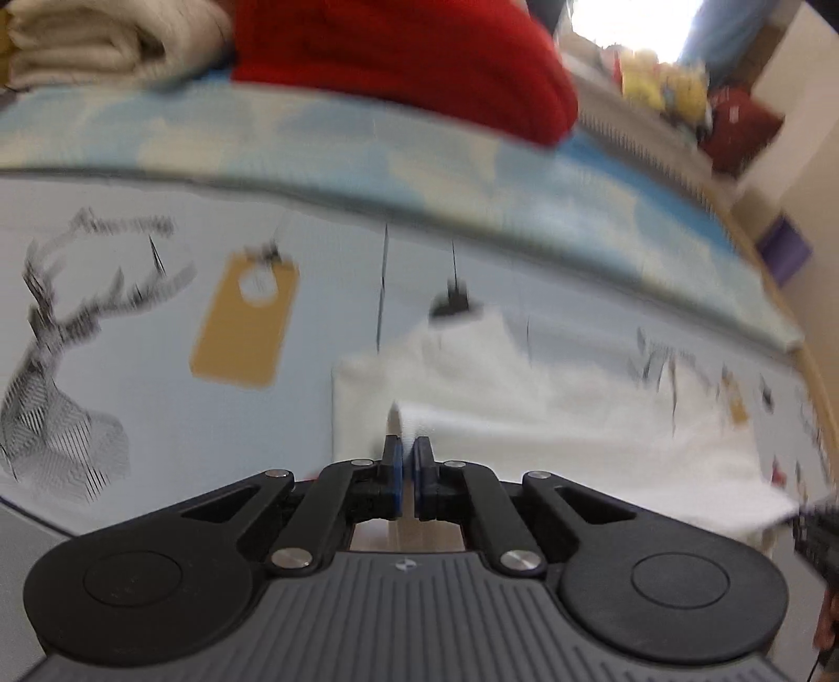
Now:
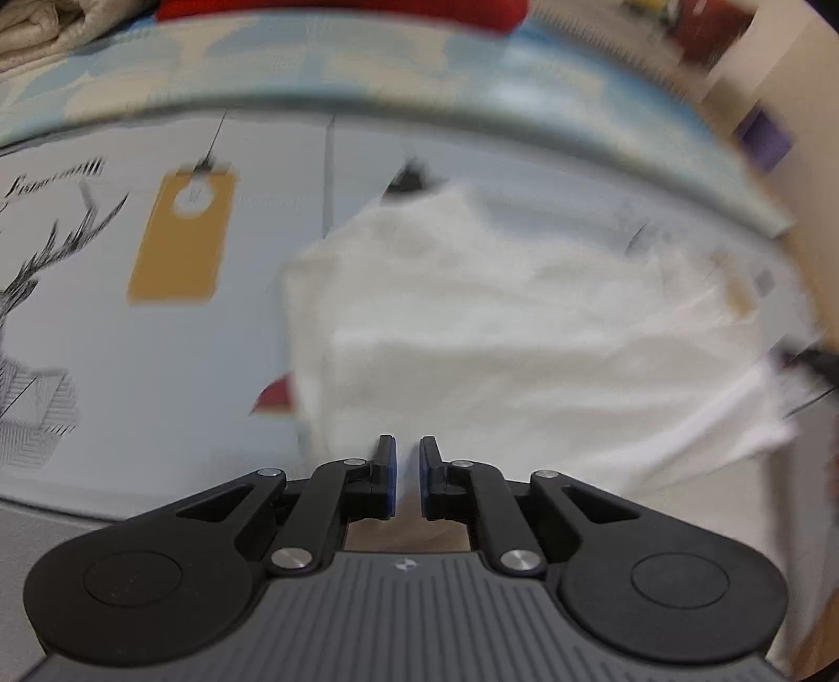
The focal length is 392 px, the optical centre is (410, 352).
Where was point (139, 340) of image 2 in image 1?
[196, 412]
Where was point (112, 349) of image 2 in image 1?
[168, 414]
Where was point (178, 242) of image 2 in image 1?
[240, 326]
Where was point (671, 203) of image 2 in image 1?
[688, 326]
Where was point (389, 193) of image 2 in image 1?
[438, 314]
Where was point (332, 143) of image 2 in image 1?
[386, 251]
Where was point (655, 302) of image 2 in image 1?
[662, 426]
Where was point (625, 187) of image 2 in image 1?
[647, 311]
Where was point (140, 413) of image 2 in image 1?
[191, 479]
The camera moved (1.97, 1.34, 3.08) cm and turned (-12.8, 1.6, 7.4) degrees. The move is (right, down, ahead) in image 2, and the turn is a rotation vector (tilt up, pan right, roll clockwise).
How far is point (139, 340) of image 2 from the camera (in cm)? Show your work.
Match in image 1: (196, 412)
Lens distortion: too large to triangulate
Depth by eye ≈ 18.6 cm
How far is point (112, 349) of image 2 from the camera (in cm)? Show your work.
Match in image 1: (168, 414)
Lens distortion: too large to triangulate
Depth by eye ≈ 17.8 cm
